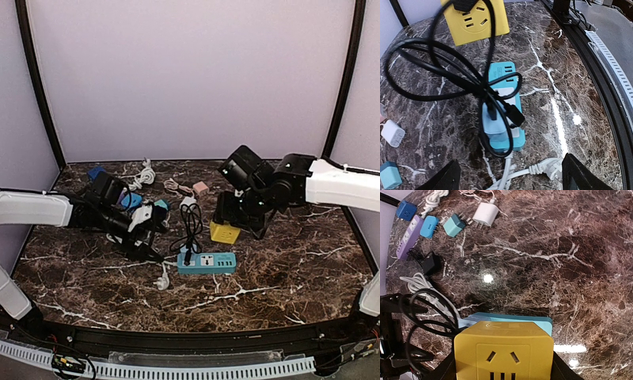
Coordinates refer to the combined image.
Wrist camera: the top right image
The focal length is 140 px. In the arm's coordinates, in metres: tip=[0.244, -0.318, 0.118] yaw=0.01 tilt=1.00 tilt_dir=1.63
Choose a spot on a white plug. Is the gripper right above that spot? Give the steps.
White plug: at (552, 168)
Going straight down, the gripper lands at: (510, 170)
Error right in the image ≈ 0.055 m
Error up in the image ≈ -0.003 m
Image right, in the arm's axes = (cos(yaw), sin(yaw)) = (cos(0.01), sin(0.01)) = (1.000, 0.010)
Image up, in the arm's axes = (-sin(yaw), cos(yaw)) = (-0.010, 1.000)
Move = error right × image right + error up × image up = 0.055 × (1.000, 0.010) + (-0.003) × (-0.010, 1.000) = (0.055, -0.002) m
New position = tip + move = (0.244, -0.318) + (0.055, -0.002) = (0.299, -0.320) m
Distance to move = √(0.055² + (-0.002)²) = 0.055 m
Lined up (within 0.02 m)? 0.055 ≥ 0.02, so no
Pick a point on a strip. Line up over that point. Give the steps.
Strip: at (518, 140)
Going straight down, the gripper lands at: (510, 170)
Error right in the image ≈ 0.012 m
Error up in the image ≈ 0.039 m
Image right, in the arm's axes = (cos(yaw), sin(yaw)) = (cos(0.01), sin(0.01)) = (1.000, 0.010)
Image up, in the arm's axes = (-sin(yaw), cos(yaw)) = (-0.010, 1.000)
Move = error right × image right + error up × image up = 0.012 × (1.000, 0.010) + 0.039 × (-0.010, 1.000) = (0.012, 0.039) m
New position = tip + move = (0.244, -0.318) + (0.012, 0.039) = (0.256, -0.279) m
Distance to move = √(0.012² + 0.039²) = 0.041 m
Lined up before moving (within 0.02 m)? 0.041 ≥ 0.02, so no
